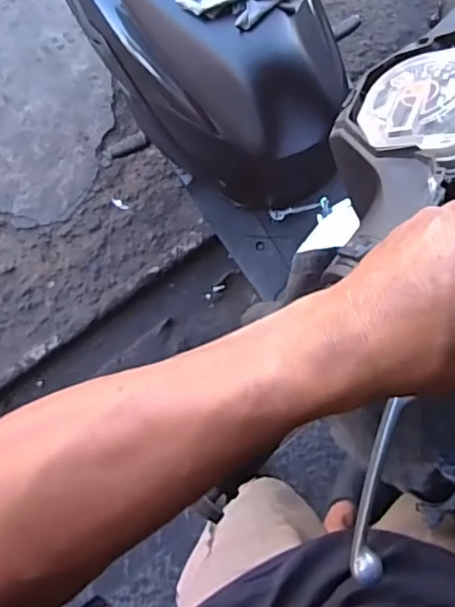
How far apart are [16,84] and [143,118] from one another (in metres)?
0.737

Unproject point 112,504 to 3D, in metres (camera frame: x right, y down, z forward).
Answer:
(-0.045, 0.078, 0.270)

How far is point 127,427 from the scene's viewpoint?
0.893 feet

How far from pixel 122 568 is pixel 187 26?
1060mm

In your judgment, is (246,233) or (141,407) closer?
(141,407)

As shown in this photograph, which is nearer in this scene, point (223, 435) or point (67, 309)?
point (223, 435)

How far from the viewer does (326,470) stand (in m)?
1.286

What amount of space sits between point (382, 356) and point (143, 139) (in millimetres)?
980

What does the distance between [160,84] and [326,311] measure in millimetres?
785

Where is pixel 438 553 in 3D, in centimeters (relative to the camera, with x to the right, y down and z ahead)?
(19.1, 21.5, 54.9)

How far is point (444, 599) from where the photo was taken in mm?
484

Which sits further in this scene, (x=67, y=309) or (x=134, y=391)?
(x=67, y=309)

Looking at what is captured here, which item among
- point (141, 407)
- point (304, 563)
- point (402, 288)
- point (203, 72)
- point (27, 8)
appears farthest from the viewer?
point (27, 8)

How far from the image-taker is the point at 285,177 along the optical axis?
1.102 metres

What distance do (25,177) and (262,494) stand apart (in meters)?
1.100

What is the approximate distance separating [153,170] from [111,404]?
1.312 metres

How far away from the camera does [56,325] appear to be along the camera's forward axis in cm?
146.9

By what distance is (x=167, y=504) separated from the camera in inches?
11.06

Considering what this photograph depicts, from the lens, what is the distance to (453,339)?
0.796 ft

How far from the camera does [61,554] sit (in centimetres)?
27.7

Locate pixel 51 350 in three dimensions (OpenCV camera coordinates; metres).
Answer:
(-0.402, 0.089, 1.474)

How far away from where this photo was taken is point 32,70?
1624 millimetres

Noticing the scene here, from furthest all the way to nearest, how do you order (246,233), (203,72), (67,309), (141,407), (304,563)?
(67,309) → (246,233) → (203,72) → (304,563) → (141,407)
